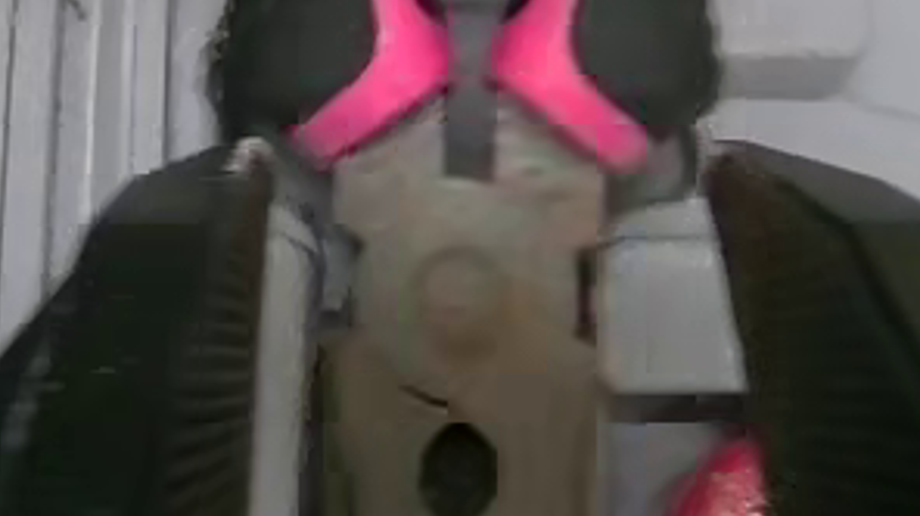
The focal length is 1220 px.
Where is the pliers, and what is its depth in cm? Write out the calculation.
Location: (464, 368)
Edges: (219, 48), (713, 56)
Span in the image = sqrt((713 - 219)^2 + (56 - 48)^2) = 494 px
Real span: about 4.9 cm
Distance = focal length * real span / span in the image = 1220 * 4.9 / 494 = 12.1 cm
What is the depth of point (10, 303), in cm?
11.6
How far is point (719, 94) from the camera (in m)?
0.121
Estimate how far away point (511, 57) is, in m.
0.117
